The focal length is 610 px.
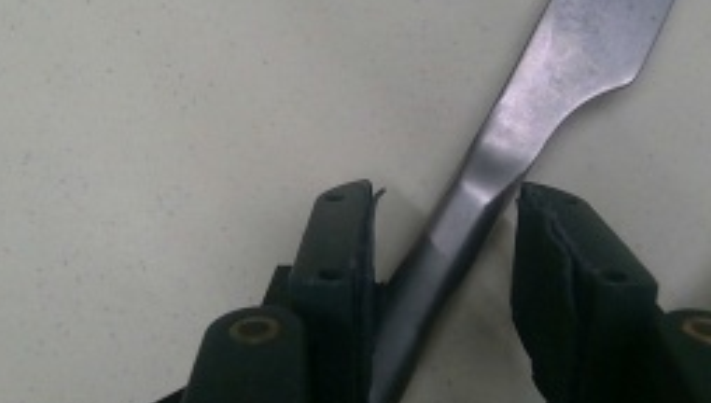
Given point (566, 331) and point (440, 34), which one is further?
point (440, 34)

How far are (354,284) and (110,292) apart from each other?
5.9cm

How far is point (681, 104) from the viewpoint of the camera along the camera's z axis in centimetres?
11.1

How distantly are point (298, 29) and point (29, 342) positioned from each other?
76 mm

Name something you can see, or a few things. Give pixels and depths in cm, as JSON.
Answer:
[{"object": "knife", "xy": [589, 29], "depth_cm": 11.3}]

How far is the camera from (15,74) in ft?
0.40

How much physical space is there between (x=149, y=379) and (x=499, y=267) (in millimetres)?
66

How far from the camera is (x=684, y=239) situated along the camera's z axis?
106 mm

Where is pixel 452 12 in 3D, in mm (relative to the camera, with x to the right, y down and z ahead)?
(19, -36, 117)

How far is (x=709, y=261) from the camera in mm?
105

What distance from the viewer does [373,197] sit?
0.11m

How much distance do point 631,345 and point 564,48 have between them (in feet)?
0.21

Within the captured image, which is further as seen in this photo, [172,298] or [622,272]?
[172,298]

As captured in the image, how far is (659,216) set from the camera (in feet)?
0.35

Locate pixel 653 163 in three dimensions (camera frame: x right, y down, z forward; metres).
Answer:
(0.056, -0.007, 0.110)

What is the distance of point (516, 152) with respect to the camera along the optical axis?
10.9 cm

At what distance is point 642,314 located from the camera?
6.8 centimetres
